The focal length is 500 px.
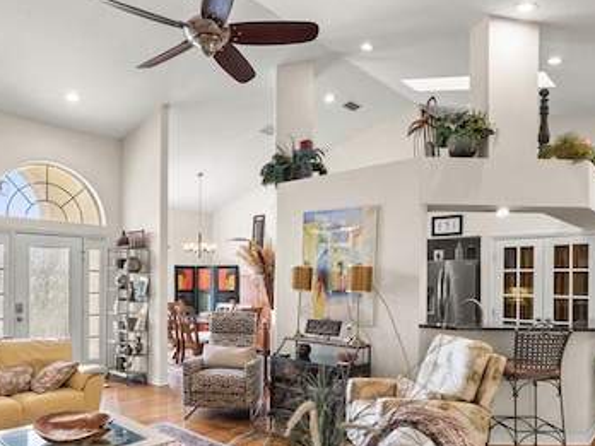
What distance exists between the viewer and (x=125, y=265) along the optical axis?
6401 millimetres

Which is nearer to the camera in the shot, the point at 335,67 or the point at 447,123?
the point at 447,123

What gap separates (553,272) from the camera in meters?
6.66

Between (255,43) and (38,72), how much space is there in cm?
339

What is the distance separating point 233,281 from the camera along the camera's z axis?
1033 centimetres

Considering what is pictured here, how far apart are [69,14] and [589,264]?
6346mm

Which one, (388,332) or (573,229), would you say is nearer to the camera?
(388,332)

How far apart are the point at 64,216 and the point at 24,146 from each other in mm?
1021

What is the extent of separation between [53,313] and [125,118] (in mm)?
2757

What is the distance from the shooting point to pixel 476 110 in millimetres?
4557

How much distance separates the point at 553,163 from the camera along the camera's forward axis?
4.43m

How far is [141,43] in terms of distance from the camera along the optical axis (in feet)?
16.8

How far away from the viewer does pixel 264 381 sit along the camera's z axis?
5.50 m

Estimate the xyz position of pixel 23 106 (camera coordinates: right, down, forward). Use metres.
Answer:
(-3.27, -1.36, 5.88)

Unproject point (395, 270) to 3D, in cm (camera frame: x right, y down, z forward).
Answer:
(85, 44, 444)

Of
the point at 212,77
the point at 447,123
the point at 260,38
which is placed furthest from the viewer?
the point at 212,77

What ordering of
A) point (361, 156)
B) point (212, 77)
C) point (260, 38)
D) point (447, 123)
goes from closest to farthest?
1. point (260, 38)
2. point (447, 123)
3. point (212, 77)
4. point (361, 156)

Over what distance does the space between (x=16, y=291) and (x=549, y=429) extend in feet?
19.7

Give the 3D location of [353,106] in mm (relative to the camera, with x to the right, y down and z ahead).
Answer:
(760, -1615, 7373)

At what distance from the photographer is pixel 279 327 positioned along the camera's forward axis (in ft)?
17.0

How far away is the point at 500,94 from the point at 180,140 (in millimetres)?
4533

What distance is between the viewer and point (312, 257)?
499 cm

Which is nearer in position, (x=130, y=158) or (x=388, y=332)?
(x=388, y=332)
